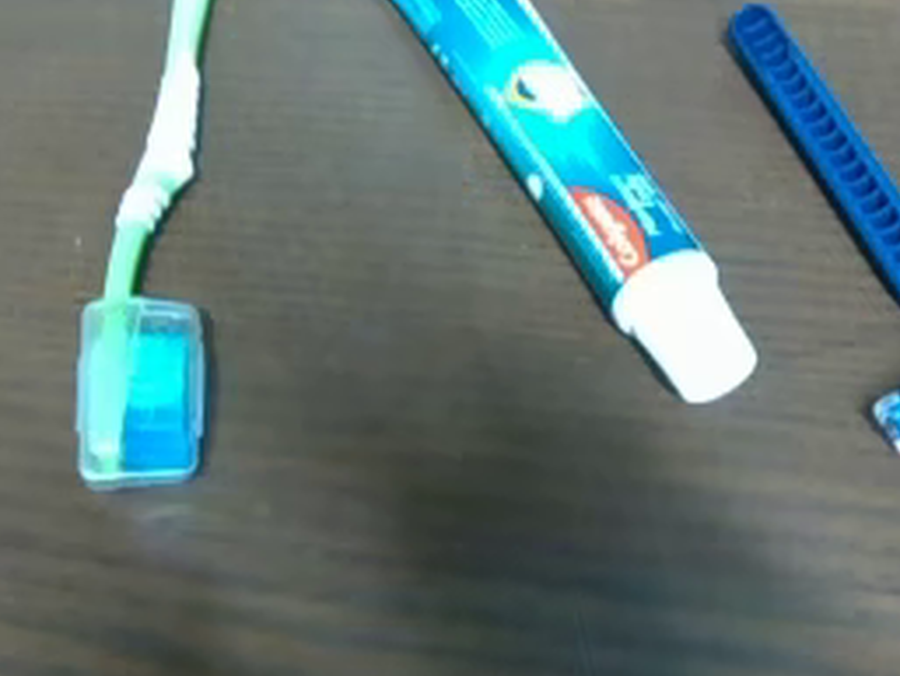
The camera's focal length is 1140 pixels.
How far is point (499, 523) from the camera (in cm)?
21.2
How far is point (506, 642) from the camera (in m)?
0.20
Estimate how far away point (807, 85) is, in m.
0.26
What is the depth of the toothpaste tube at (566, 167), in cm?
24.3
